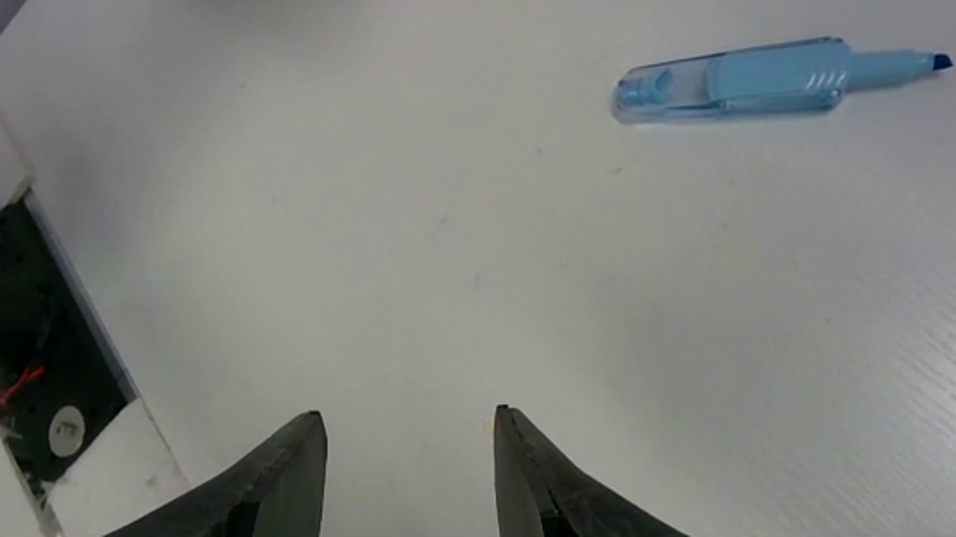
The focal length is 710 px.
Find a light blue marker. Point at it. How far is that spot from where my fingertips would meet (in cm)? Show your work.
Where the fingertips would meet: at (408, 428), depth: about 14.9 cm
Light blue marker: at (793, 76), depth: about 25.8 cm
Ahead = object depth - fingertip depth = 25.8 - 14.9 = 10.9 cm
Right of the fingertips: about 13.8 cm
Down from the fingertips: about -11.5 cm
Distance = sqrt(ahead^2 + right^2 + down^2) = sqrt(10.9^2 + 13.8^2 + (-11.5)^2) = 21.0 cm
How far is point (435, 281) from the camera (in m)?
0.325
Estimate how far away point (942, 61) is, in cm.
24.3
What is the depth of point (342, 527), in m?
0.320
